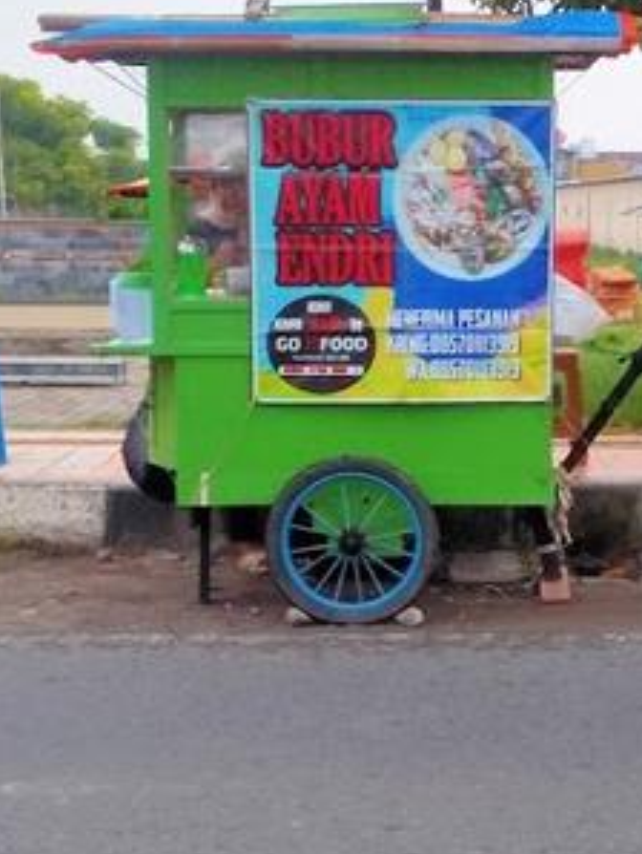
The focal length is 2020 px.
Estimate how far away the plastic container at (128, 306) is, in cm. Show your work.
Endpoints: (130, 272), (130, 348)
Real size ≈ 28.6 cm
Apparent size = 348 - 272 = 76 px
Depth = focal length × real size / apparent size = 2020 × 28.6 / 76 = 760.2 cm
